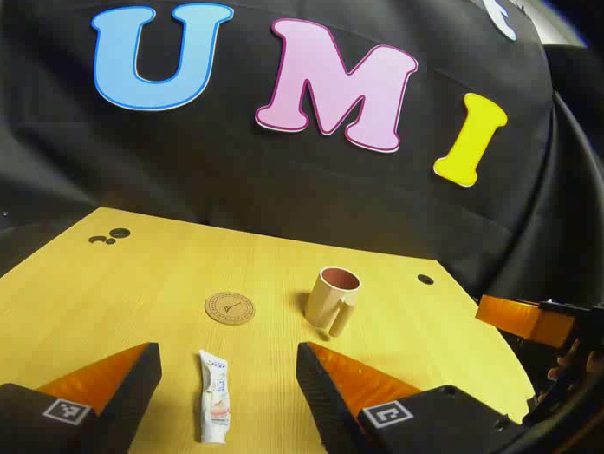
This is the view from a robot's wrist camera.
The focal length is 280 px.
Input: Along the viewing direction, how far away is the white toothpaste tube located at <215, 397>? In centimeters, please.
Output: Looks like 26.5 centimeters.
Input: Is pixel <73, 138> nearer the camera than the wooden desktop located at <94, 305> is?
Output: No
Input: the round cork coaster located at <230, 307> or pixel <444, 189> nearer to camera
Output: The round cork coaster located at <230, 307> sits closer.
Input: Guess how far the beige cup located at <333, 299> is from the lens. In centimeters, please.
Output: It's roughly 45.9 centimeters from the lens.
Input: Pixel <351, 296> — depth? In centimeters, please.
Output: Its depth is about 45.1 centimeters.
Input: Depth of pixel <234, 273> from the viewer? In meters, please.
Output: That's 0.576 meters.
